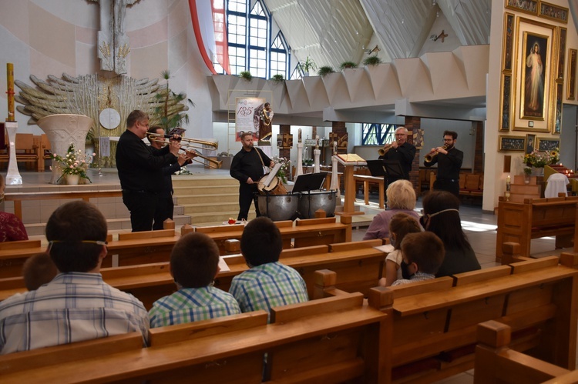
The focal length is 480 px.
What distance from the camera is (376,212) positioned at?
30.0 feet

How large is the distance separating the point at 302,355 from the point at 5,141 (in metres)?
10.9

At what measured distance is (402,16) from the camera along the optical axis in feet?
52.3

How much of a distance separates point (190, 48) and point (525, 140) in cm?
1102

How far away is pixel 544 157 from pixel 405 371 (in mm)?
10718

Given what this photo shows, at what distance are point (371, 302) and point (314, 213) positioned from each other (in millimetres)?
4819

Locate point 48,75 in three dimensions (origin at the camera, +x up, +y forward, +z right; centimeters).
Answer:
(329, 1363, -679)

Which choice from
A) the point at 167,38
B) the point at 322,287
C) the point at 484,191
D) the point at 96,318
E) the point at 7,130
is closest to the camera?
the point at 96,318

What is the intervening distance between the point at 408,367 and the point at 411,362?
0.05m

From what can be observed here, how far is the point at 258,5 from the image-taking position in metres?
21.6

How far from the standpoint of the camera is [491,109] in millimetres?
10961

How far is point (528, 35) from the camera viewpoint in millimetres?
11031

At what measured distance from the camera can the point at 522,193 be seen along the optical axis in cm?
1043

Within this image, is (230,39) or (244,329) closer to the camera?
(244,329)

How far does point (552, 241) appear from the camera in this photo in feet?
24.2

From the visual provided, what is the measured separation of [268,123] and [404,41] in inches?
281

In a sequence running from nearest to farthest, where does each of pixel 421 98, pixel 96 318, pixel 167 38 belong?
pixel 96 318, pixel 421 98, pixel 167 38

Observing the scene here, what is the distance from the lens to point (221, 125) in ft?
66.3

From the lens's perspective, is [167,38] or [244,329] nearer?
[244,329]

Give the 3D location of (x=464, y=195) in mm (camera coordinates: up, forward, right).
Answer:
(-116, 14469, 5261)

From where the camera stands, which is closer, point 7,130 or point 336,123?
point 7,130

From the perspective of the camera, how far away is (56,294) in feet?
4.86

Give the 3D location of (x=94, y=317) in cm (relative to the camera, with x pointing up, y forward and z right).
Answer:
(-39, 148, -60)
